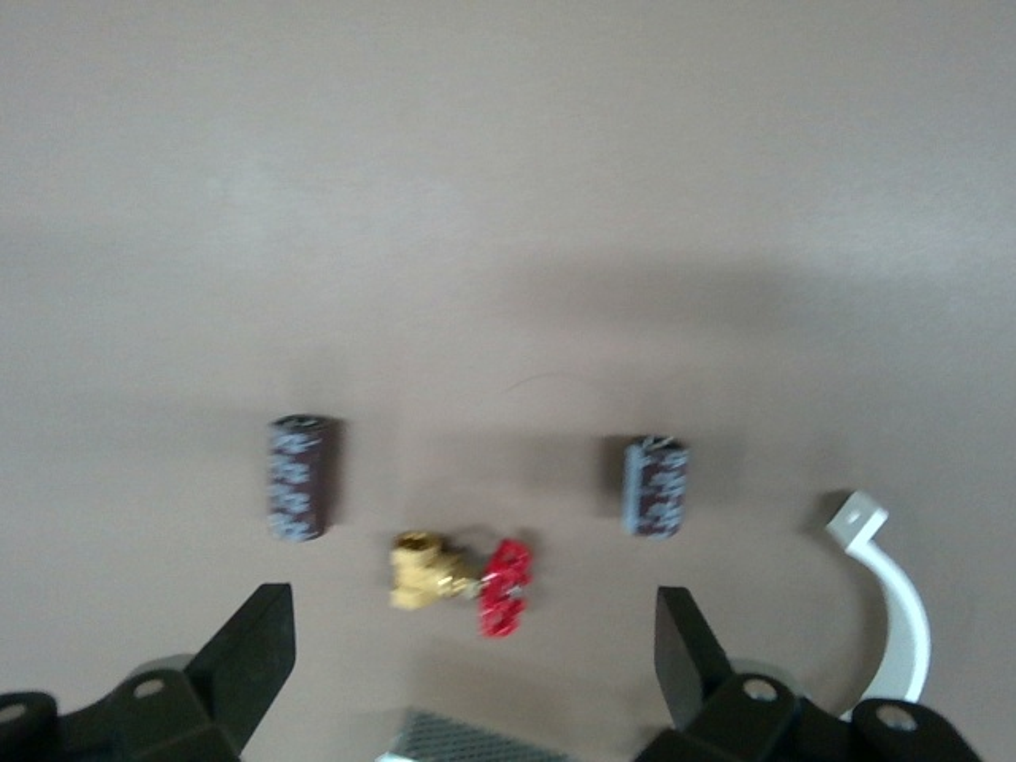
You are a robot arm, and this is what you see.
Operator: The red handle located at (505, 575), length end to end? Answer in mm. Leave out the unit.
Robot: 48
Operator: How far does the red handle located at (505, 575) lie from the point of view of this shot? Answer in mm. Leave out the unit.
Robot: 307
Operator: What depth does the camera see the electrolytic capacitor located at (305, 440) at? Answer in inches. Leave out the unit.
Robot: 12.2
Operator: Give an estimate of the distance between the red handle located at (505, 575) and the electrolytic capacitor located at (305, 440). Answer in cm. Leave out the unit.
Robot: 12.1
